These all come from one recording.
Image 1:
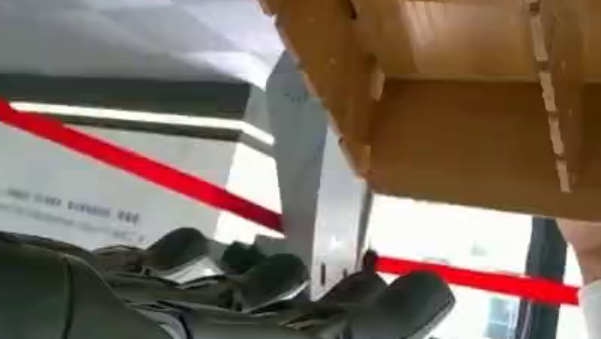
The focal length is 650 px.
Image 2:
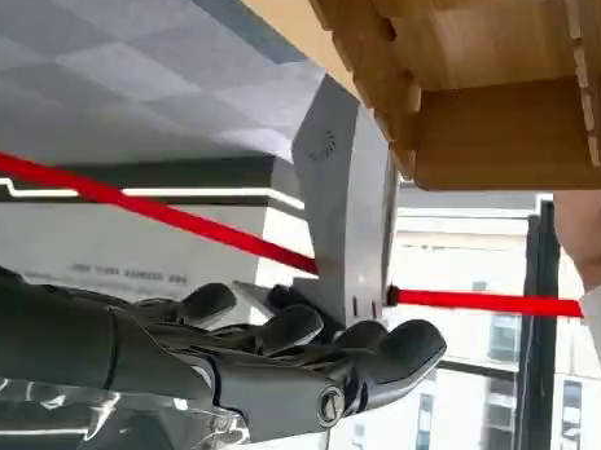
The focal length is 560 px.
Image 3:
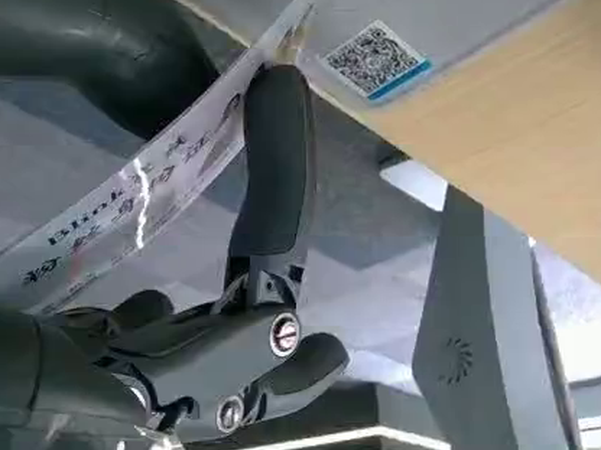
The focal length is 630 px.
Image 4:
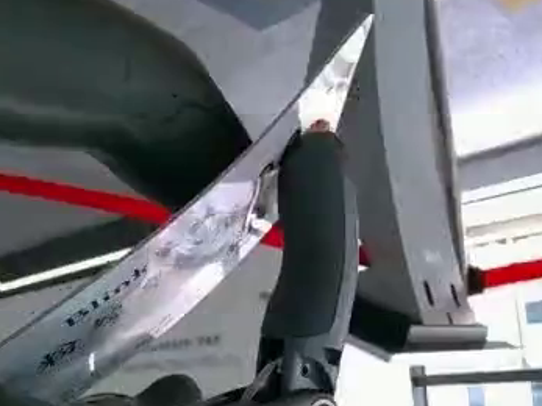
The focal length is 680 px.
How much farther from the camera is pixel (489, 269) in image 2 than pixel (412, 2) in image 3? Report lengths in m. 3.51 metres.
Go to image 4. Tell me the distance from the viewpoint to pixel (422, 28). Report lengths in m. 1.54 metres.
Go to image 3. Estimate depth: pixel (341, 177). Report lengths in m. 1.65 metres.
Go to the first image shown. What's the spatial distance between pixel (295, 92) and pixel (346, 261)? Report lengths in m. 0.42 metres.
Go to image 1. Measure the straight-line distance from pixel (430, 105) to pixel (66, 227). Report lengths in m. 3.94 metres.
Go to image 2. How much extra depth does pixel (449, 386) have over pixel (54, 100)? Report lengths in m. 0.46 metres.
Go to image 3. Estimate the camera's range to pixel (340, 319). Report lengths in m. 2.51 metres.
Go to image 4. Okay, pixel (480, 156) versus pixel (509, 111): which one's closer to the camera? Pixel (509, 111).
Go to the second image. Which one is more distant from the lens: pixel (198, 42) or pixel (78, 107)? Pixel (78, 107).
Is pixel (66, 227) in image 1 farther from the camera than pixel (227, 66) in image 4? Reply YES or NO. YES.
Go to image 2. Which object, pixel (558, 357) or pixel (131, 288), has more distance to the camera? Pixel (131, 288).
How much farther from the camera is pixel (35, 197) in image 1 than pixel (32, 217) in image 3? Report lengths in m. 2.18 metres.
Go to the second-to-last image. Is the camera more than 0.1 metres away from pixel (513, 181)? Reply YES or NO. YES.
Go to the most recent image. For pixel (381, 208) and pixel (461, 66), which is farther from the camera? Pixel (461, 66).
